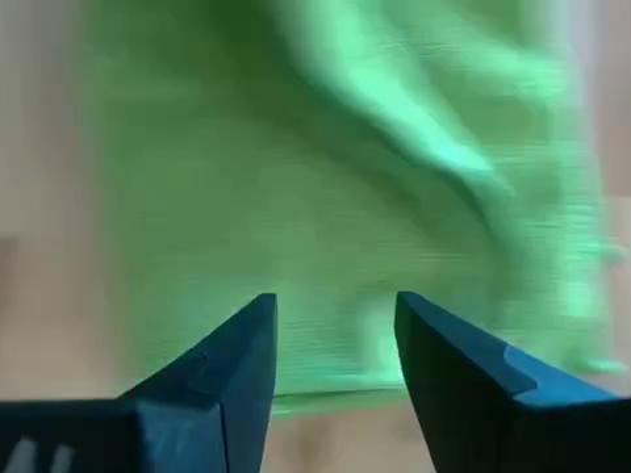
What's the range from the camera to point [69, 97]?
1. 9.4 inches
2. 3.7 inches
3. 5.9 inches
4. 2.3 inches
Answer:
3
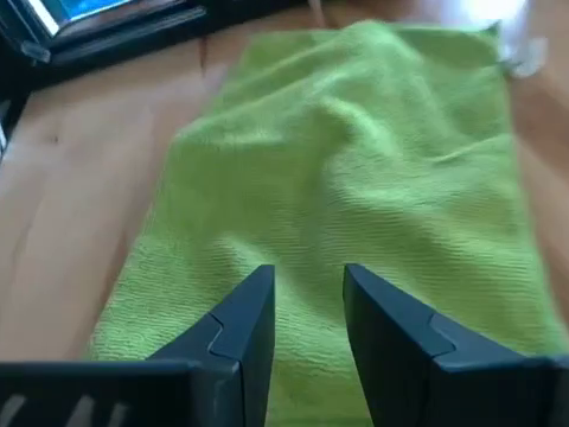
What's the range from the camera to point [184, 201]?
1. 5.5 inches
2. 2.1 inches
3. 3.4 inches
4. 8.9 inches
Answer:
4
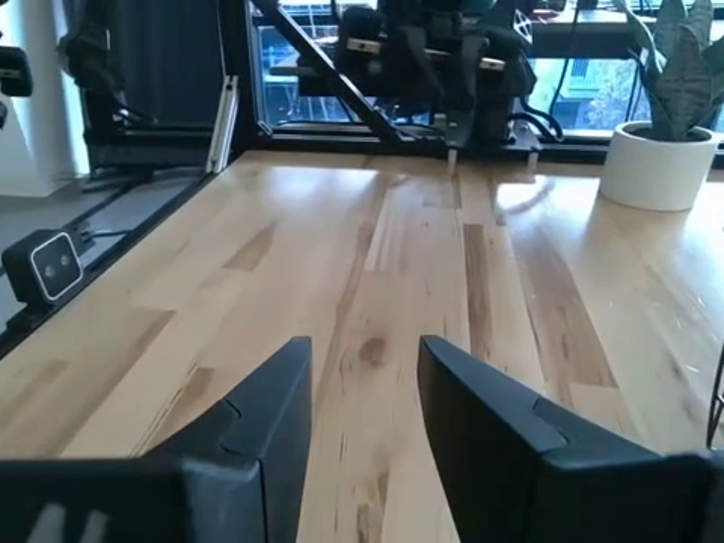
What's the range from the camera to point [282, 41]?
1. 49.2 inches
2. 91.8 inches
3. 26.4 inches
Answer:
3
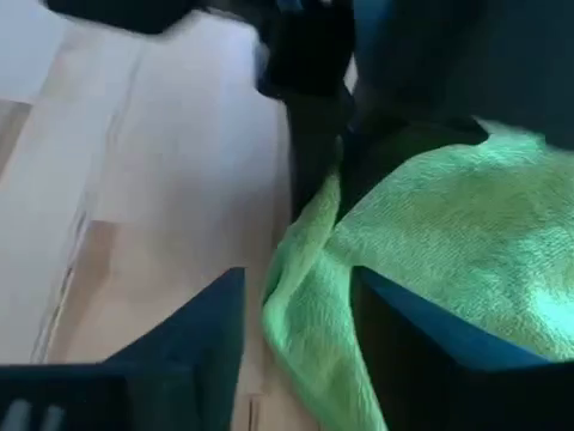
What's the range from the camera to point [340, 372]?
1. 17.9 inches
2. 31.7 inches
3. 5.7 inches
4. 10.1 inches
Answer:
3
